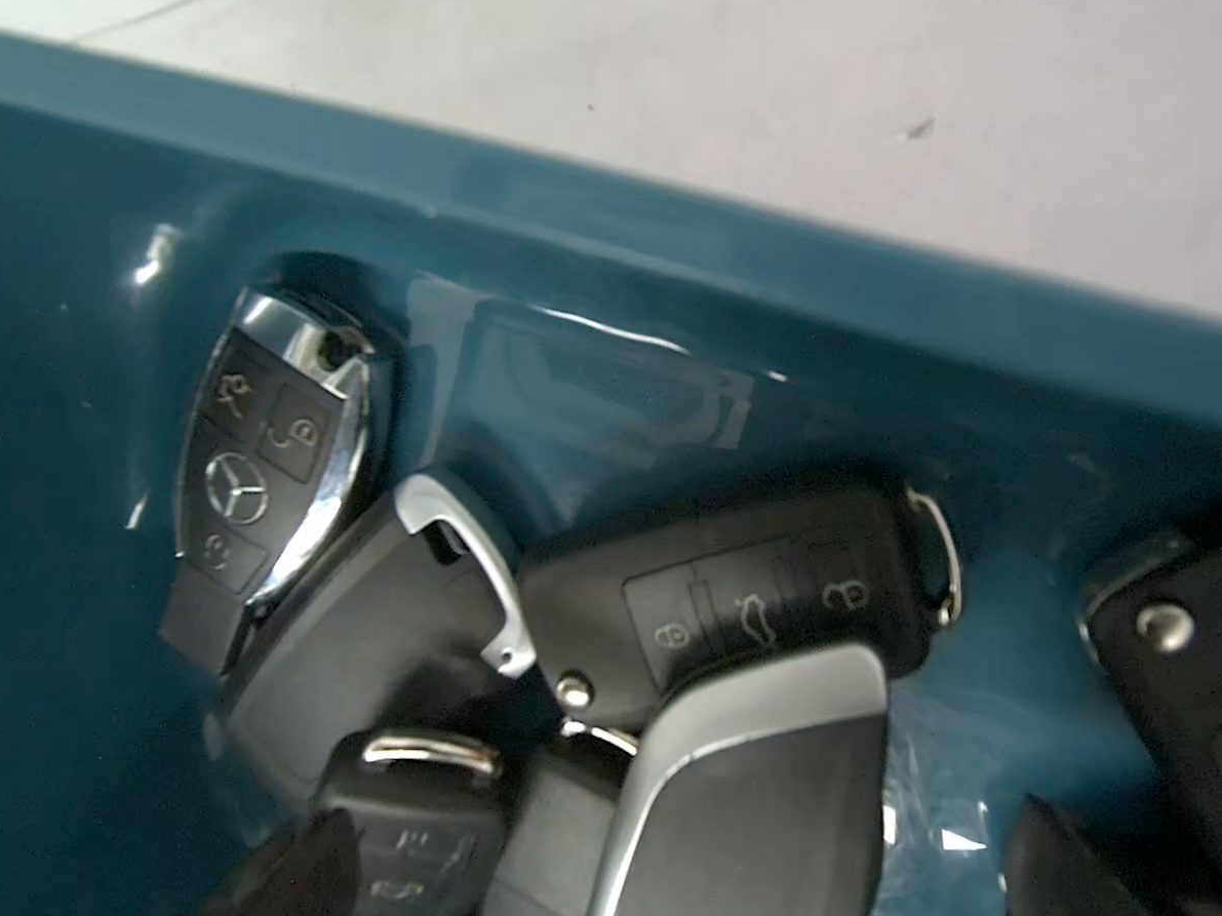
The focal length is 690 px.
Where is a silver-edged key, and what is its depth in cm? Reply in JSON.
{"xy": [740, 852], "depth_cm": 9.6}
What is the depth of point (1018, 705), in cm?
11.2
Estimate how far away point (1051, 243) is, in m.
0.10
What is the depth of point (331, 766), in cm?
11.4
